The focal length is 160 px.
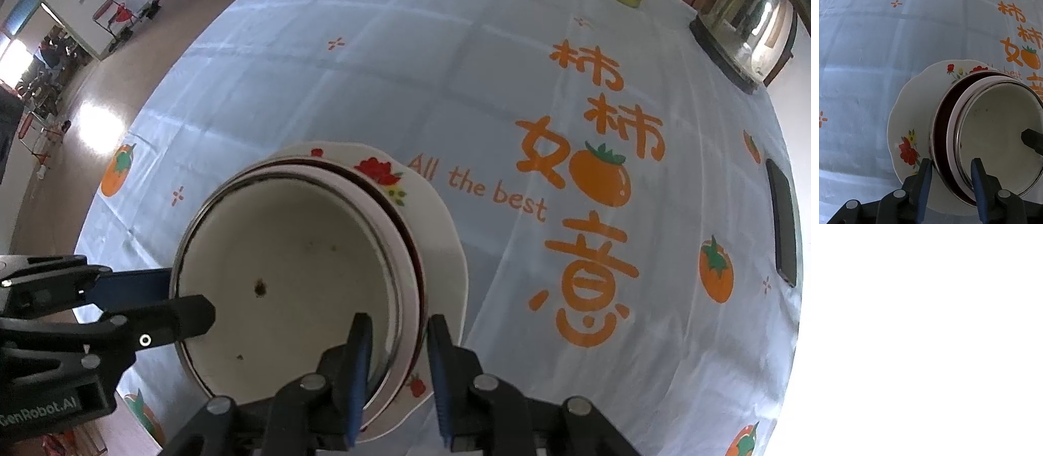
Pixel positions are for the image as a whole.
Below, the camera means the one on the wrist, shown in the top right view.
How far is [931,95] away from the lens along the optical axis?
0.178 metres

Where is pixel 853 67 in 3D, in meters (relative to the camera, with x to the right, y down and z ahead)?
(-0.110, -0.062, 0.200)

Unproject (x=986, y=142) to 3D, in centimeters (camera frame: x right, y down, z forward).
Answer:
(6.0, 3.2, 16.3)

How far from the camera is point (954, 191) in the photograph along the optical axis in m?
0.113

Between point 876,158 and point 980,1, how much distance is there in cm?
34.9

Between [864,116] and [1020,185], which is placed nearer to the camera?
[1020,185]

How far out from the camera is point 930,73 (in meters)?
0.172

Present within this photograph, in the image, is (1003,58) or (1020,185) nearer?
(1020,185)

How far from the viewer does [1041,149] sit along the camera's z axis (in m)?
0.123

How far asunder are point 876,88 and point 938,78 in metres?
0.083

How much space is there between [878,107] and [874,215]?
148 millimetres

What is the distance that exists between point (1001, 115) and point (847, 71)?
20.7cm

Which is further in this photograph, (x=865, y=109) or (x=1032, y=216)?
(x=865, y=109)

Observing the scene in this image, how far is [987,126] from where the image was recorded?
165 millimetres

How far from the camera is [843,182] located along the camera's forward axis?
0.560ft

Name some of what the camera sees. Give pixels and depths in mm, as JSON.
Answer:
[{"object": "plate", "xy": [909, 108], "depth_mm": 166}, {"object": "table", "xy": [844, 59], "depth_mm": 200}, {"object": "bowl", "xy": [1001, 130], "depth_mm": 164}]

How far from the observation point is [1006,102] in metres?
0.155

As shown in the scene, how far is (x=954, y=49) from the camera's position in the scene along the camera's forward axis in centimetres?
23.4
